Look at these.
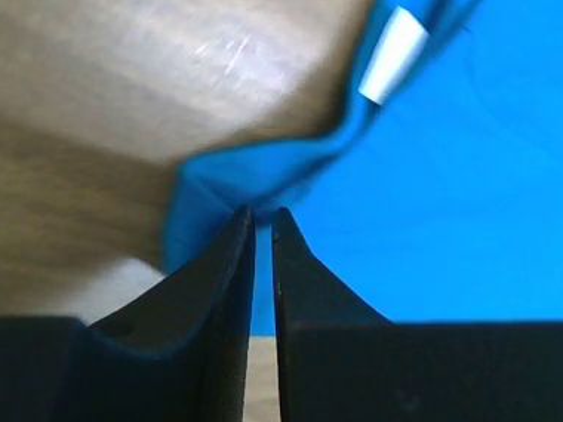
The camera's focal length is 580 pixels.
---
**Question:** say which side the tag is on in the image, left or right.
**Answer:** right

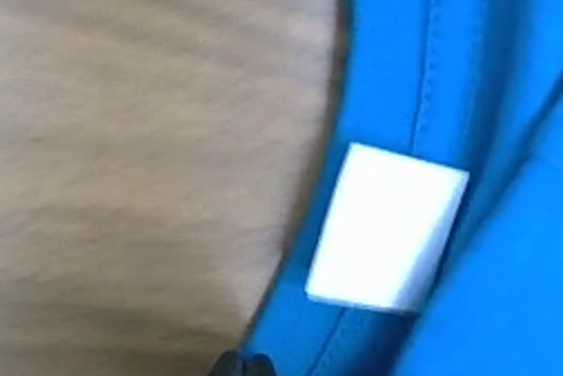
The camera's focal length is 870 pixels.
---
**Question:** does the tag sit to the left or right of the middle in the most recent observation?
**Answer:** right

